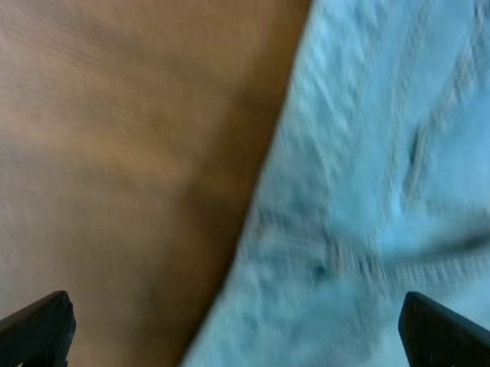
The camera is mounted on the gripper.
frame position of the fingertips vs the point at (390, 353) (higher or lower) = Higher.
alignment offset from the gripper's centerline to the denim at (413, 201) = 11.8 cm right, 3.6 cm down.
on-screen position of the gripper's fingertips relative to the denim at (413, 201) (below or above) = Below.
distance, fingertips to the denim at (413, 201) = 17.9 cm.
